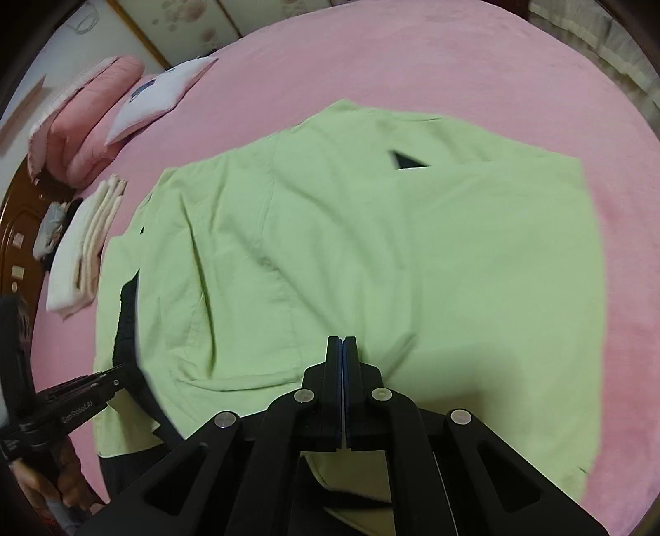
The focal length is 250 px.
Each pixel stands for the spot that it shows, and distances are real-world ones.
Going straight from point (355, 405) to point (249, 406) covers 10 cm.
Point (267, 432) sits 6 cm from the camera.
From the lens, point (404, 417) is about 7 cm away.
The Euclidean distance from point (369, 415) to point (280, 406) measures 3 cm.
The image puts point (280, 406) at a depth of 7 cm.
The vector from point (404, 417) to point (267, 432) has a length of 4 cm.
